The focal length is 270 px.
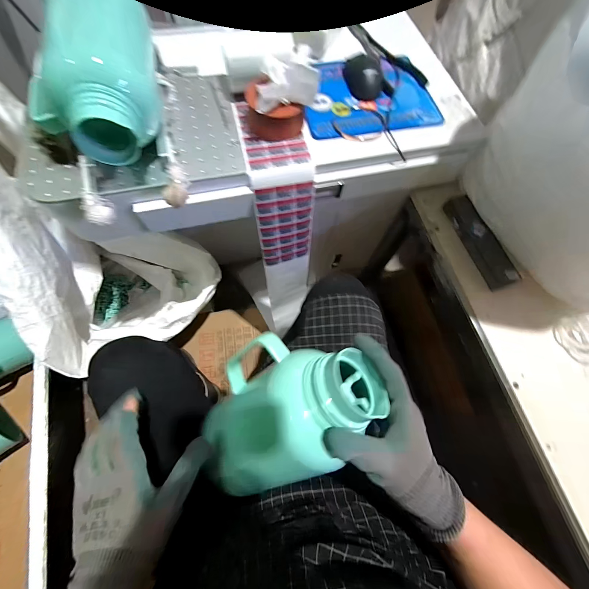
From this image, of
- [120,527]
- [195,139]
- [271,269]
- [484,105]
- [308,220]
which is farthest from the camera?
[484,105]

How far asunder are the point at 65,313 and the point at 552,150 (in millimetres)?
949

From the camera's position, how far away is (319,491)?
36.9 cm

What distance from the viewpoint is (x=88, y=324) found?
2.755ft

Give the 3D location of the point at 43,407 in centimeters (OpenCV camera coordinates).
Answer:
(-54.2, 24.4, 57.4)

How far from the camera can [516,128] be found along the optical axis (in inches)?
16.05

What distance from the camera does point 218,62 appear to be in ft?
1.674

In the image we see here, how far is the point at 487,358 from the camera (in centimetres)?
49.4

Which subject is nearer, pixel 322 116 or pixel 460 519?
pixel 460 519

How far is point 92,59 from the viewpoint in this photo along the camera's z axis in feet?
1.062

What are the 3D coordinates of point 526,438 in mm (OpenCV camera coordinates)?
(393, 244, 450)

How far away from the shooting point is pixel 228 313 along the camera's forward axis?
90.6 centimetres

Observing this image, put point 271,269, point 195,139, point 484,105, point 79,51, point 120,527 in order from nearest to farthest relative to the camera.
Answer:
point 120,527 < point 79,51 < point 195,139 < point 271,269 < point 484,105

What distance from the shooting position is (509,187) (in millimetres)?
444

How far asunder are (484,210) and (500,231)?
50mm

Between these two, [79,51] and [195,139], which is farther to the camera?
[195,139]

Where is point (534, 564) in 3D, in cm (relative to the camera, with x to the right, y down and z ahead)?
(24.7, 27.7, 27.3)

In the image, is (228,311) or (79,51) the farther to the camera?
(228,311)

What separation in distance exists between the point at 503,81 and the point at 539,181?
19.90 inches

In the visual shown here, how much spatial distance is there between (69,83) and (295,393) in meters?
0.434

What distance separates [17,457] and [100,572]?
64.3 cm

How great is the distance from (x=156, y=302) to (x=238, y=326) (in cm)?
29.4

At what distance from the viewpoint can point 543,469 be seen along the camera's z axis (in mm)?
434
